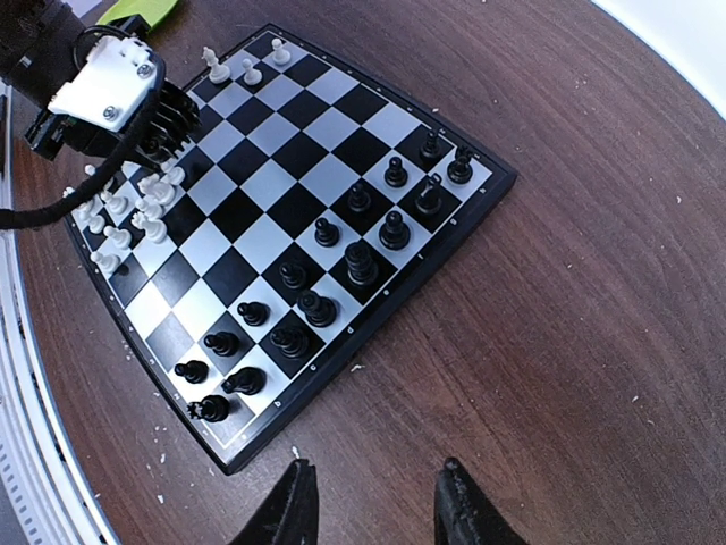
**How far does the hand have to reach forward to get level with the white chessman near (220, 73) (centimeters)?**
27.5

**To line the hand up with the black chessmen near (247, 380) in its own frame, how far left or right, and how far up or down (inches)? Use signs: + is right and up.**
-2.8, -2.2

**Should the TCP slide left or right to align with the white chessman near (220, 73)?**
left

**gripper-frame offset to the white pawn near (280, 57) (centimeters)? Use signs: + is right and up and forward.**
-8.0, 13.8, 28.2

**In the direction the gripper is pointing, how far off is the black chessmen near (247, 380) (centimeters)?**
10.4

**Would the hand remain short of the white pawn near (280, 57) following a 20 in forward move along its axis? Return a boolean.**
False

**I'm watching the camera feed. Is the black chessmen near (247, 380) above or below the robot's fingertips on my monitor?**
Above

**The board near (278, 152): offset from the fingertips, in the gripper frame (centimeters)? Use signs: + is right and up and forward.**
-6.9, 5.8, 21.9

